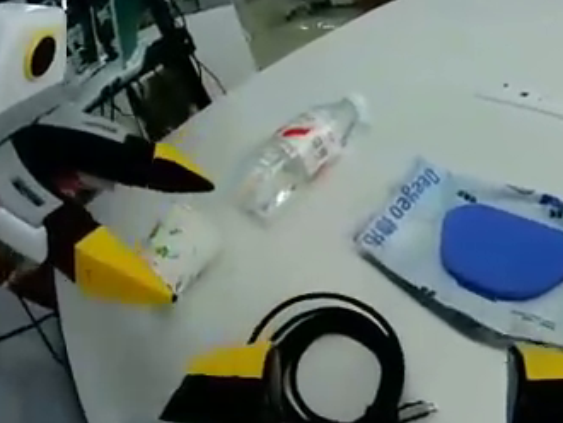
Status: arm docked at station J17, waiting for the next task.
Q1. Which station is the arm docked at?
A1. Station J17

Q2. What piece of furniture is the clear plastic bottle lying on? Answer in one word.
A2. Table

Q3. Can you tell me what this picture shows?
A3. A white table holds a clear plastic bottle, a coiled black cable, a small white packet and a pale blue and white package with a rounded blue shape on it, with black and yellow gripper fingers around the edges.

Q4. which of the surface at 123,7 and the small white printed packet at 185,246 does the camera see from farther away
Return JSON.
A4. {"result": "surface at 123,7"}

